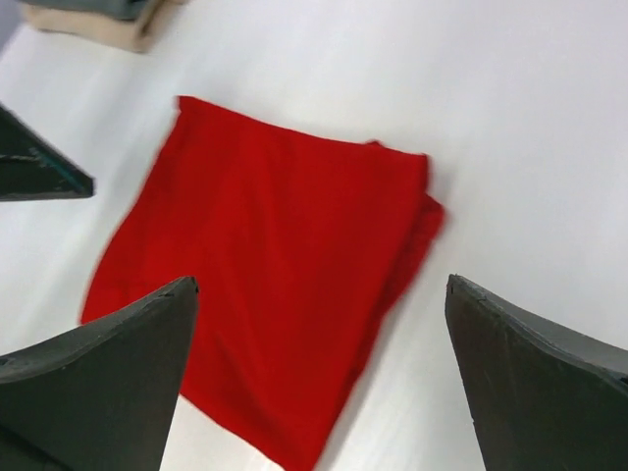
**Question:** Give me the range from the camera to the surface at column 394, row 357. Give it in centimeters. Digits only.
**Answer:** 26.4

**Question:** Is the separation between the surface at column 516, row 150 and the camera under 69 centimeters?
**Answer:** yep

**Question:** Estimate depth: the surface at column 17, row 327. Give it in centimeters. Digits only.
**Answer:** 40.6

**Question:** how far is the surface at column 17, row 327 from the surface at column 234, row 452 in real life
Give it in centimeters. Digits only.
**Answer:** 26.6

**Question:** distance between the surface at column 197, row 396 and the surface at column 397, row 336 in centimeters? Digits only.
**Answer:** 14.0

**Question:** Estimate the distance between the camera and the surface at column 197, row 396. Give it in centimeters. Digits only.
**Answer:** 28.5

